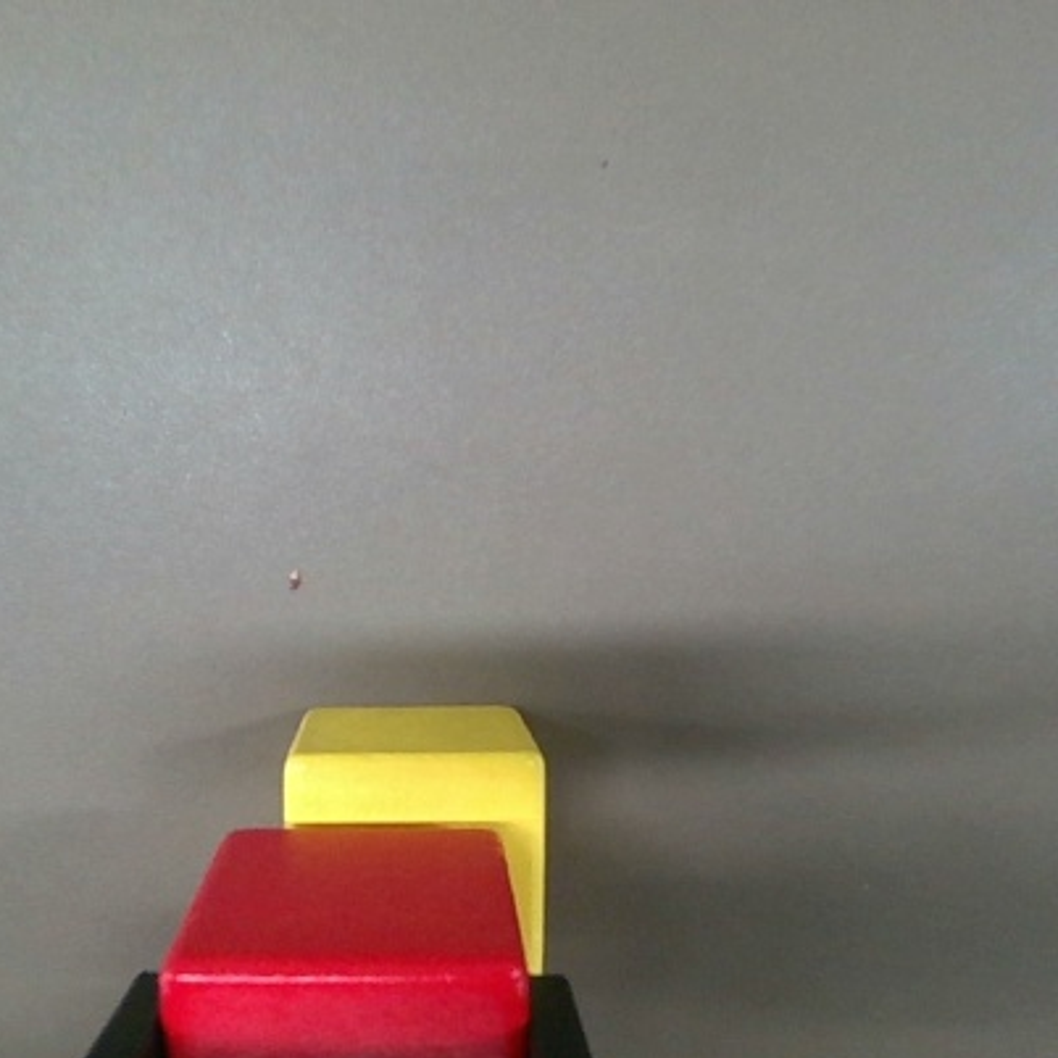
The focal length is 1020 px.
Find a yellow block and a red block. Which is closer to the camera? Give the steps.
Yellow block: at (367, 764), depth ≈ 19.0 cm
Red block: at (343, 980), depth ≈ 13.8 cm
Depths: 13.8 < 19.0
Closer: red block
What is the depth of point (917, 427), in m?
0.230
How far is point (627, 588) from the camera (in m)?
0.234
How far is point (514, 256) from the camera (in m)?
0.223
